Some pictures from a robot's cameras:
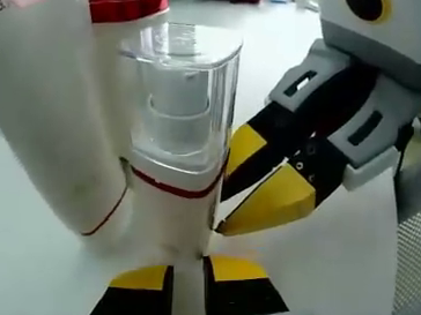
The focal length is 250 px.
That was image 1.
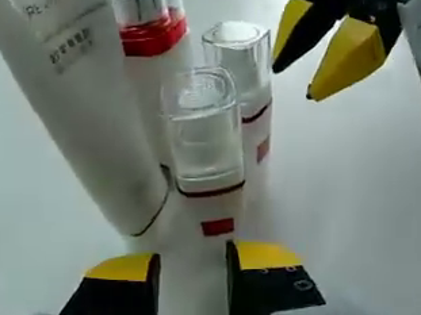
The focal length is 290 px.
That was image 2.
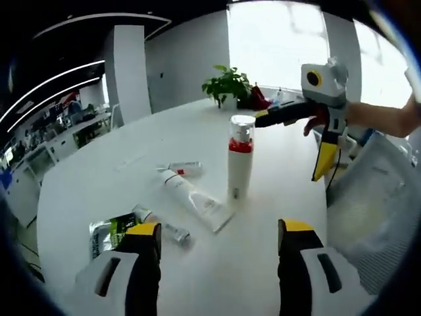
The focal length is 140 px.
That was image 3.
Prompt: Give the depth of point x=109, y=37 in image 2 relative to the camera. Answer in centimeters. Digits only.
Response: 10.1

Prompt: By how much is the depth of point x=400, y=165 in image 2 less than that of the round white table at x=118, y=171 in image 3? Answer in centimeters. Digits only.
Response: 17.7

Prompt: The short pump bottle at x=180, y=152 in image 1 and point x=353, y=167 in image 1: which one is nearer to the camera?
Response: short pump bottle at x=180, y=152 in image 1

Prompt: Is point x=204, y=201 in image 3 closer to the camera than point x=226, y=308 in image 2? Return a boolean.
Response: False

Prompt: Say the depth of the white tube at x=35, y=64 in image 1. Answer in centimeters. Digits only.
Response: 5.2

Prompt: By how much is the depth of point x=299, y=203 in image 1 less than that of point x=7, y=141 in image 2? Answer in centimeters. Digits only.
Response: 17.6

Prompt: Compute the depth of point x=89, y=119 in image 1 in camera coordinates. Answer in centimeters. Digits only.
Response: 8.2

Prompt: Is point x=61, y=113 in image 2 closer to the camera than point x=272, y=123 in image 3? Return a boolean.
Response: True

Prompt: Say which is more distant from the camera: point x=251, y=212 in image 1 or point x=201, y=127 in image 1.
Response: point x=251, y=212 in image 1

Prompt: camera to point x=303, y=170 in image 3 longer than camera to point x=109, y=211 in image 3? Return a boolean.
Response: True

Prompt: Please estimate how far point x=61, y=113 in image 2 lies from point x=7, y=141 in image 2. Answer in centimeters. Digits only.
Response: 26.3

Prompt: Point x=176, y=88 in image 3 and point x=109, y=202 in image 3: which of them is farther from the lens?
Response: point x=176, y=88 in image 3

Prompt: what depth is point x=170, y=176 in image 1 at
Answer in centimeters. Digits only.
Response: 7.2

